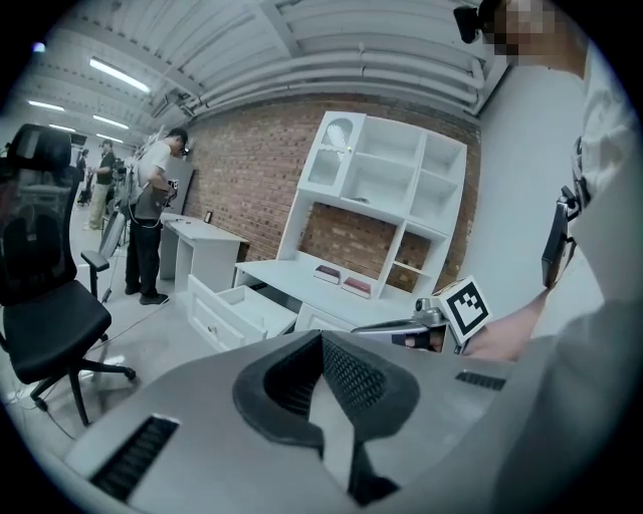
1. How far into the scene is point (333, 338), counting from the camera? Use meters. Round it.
around 0.10 meters
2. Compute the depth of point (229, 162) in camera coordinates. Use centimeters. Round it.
around 156 centimeters
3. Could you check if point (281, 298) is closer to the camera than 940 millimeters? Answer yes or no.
no
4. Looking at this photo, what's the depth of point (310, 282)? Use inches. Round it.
around 32 inches
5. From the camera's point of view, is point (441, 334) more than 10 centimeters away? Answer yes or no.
yes
